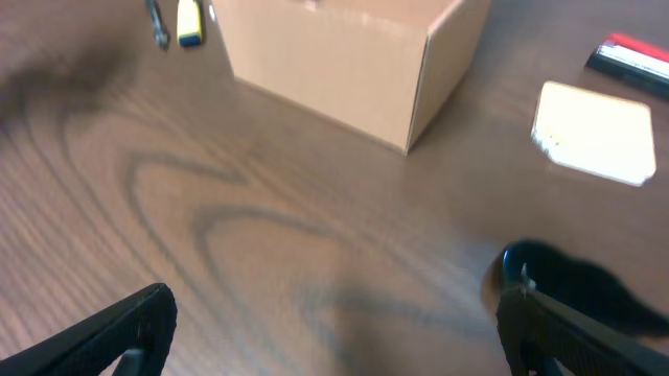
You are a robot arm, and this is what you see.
In the tool frame, what's the up-or-down component of the offset to the yellow highlighter at (189, 22) from the tool axis? In centimeters, please. Positive means up.
=> 8.2
Along the approach direction, how far must the gripper still advance to reach the yellow highlighter at (189, 22)? In centimeters, please.
=> 35.2
lateral offset of the yellow highlighter at (189, 22) from the gripper fingers? In centimeters, please. Positive means left.
=> 16.3
